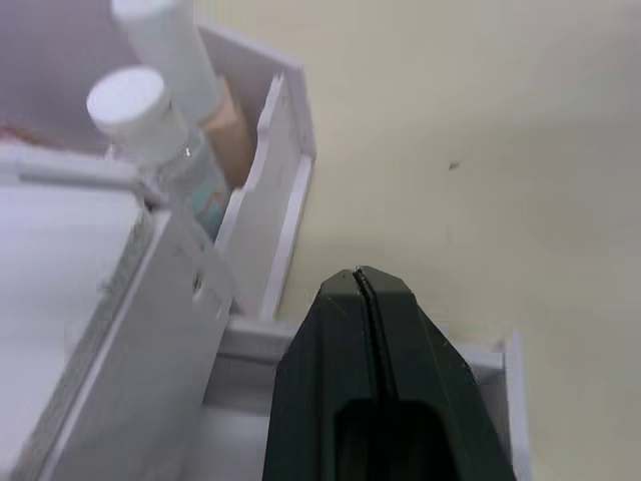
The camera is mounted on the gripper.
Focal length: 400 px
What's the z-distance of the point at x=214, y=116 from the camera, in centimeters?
~15.9 centimeters
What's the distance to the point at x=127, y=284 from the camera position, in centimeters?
~7.6 centimeters
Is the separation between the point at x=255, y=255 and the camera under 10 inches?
Yes
